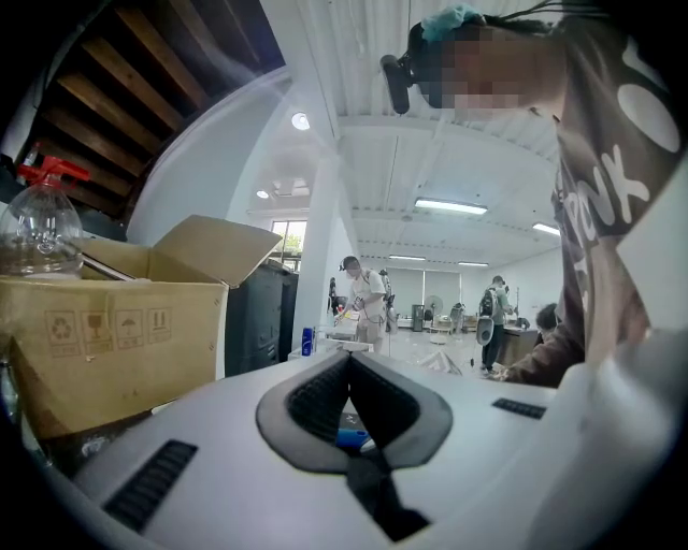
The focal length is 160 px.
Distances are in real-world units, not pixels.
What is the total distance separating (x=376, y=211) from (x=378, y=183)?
0.890 meters

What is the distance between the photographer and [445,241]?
381.0cm

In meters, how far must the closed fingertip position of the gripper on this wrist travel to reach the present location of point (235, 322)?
0.960

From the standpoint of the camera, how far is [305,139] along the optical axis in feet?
6.297

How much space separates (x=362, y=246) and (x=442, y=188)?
2.395 meters

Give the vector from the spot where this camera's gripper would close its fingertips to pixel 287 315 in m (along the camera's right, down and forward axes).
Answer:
(-0.592, 0.360, 1.443)

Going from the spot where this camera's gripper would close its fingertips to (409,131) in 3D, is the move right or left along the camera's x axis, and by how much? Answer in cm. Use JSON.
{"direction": "right", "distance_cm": 62.2}

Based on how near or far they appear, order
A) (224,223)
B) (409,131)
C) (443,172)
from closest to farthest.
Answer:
(224,223), (409,131), (443,172)

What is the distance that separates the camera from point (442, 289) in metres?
4.313

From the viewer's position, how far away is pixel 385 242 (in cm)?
422.2

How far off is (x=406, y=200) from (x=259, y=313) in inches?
117.80

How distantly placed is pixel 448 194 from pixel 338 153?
1.990m

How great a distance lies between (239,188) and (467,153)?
2461 millimetres

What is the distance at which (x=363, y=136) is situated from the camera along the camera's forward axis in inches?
61.92

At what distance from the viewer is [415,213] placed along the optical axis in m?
3.097

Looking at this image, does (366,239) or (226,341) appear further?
(366,239)

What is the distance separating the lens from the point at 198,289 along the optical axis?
280 millimetres

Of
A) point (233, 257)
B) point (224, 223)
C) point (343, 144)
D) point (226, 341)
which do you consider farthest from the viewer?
point (343, 144)

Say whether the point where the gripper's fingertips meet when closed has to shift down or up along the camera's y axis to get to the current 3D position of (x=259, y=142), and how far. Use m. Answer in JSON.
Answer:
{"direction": "up", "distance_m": 0.780}

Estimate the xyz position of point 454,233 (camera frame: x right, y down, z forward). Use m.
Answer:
(2.560, -0.963, 3.367)

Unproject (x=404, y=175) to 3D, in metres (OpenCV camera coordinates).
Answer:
(0.896, -1.504, 2.169)

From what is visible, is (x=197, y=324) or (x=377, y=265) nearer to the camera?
(x=197, y=324)

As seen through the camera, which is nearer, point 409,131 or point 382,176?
point 409,131

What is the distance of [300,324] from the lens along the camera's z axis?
136.6 cm

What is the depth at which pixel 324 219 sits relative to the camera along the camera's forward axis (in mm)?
1499

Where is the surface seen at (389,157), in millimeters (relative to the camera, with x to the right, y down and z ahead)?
(583, -1559, 1848)

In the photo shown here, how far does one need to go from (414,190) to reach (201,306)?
9.102 feet
